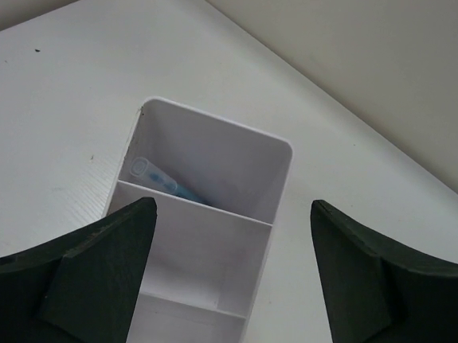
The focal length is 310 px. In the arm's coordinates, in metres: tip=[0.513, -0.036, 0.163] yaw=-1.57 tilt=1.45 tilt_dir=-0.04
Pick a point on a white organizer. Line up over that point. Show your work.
White organizer: pixel (206, 260)
Where the gripper would land: (185, 272)
Gap right in the picture ≈ 0.015 m
Gap up in the picture ≈ 0.009 m
Picture right, in the arm's axes = (cos(yaw), sin(yaw)) = (cos(-1.57), sin(-1.57)) = (0.001, -1.000)
Picture up, in the arm's axes = (-sin(yaw), cos(yaw)) = (1.000, 0.001)
Move = gap right · picture right + gap up · picture up = 0.015 · (0.001, -1.000) + 0.009 · (1.000, 0.001) = (0.009, -0.015) m
New position = tip + move = (0.513, -0.036) + (0.009, -0.015) = (0.522, -0.051) m
Length of the move = √(0.009² + (-0.015)²) = 0.017 m
Lined up before the move (within 0.02 m)? 0.017 < 0.02, so yes
